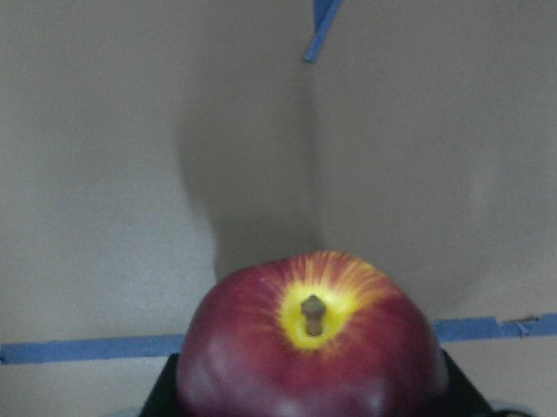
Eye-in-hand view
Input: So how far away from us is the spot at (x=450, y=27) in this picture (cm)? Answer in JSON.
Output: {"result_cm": 13.0}
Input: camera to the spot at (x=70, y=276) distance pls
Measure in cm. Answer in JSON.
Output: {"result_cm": 16.6}
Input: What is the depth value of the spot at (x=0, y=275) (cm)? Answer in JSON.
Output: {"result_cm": 16.7}
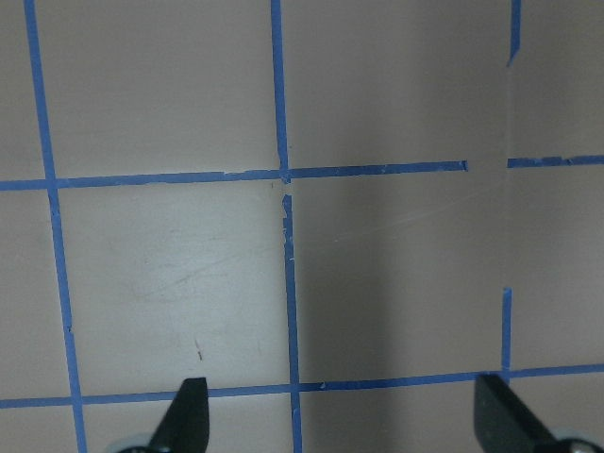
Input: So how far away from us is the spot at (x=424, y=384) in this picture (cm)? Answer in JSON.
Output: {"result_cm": 49.4}
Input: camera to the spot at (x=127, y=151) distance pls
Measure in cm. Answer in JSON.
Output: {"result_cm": 44.4}
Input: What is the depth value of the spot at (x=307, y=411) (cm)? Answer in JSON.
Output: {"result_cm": 49.3}
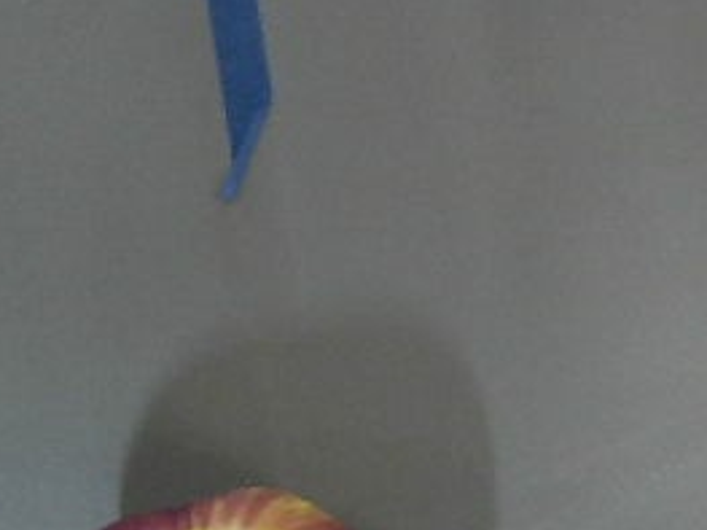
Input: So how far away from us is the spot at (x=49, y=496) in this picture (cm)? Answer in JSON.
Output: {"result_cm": 27.2}
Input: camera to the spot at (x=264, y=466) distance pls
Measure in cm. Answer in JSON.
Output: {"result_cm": 26.7}
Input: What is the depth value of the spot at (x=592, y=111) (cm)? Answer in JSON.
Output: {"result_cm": 24.6}
